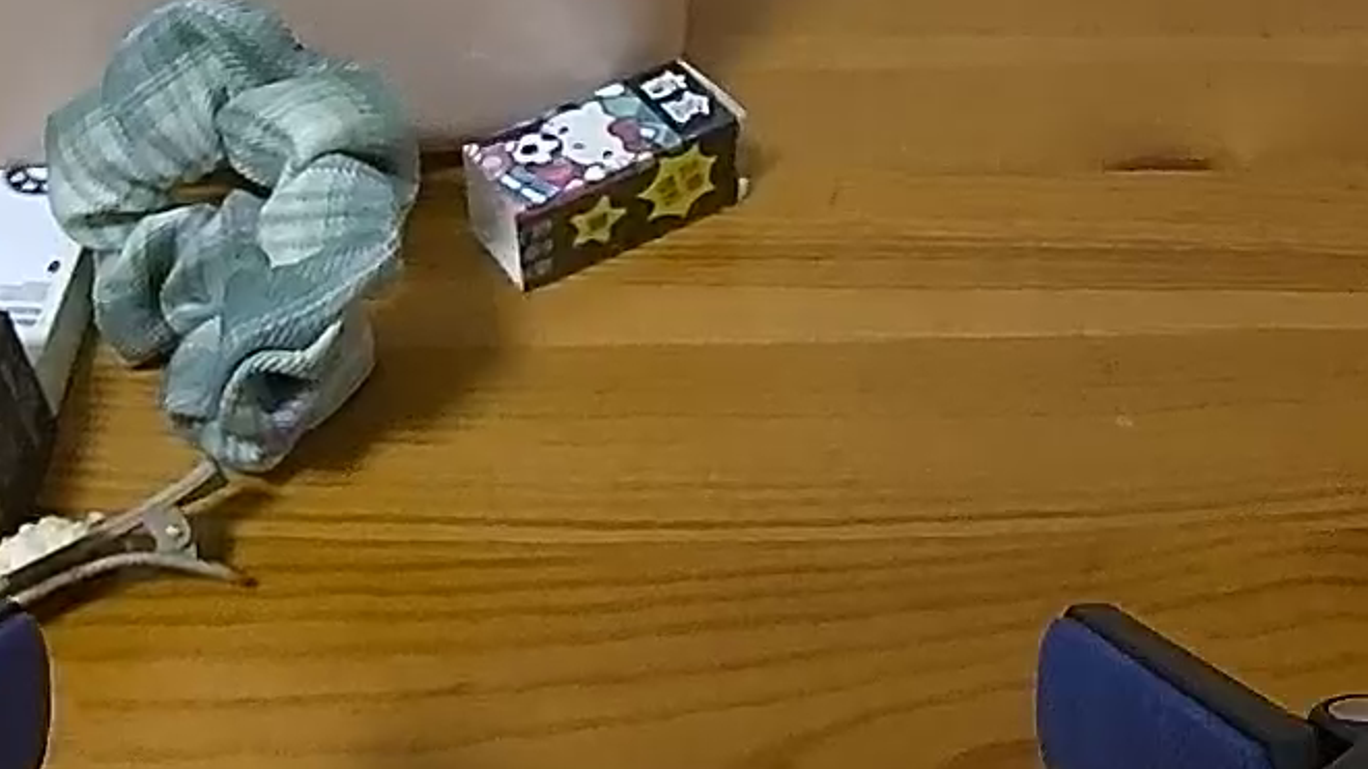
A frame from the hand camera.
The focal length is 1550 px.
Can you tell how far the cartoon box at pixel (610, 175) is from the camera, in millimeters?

290

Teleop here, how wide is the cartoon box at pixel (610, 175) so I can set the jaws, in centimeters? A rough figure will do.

3

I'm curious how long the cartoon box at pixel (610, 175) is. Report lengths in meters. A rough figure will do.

0.06

